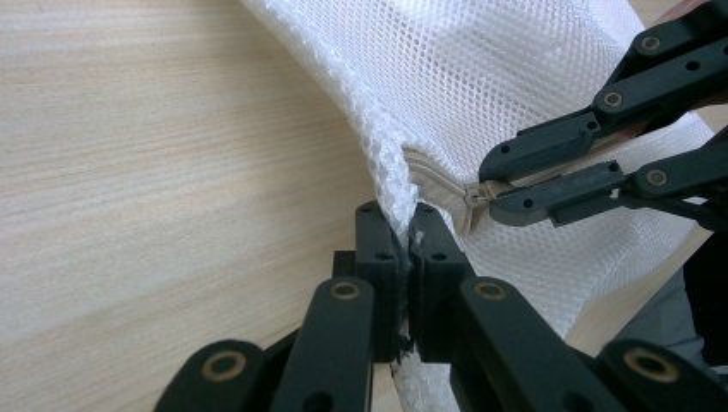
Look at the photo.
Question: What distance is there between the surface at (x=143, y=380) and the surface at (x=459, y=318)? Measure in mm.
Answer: 89mm.

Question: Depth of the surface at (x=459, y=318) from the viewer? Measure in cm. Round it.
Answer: 7cm.

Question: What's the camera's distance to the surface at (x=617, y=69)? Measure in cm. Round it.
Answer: 13cm.

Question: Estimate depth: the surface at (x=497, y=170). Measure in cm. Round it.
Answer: 13cm.

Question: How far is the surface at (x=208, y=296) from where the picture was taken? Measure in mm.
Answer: 116mm.

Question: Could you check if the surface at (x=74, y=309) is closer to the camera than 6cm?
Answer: Nope.

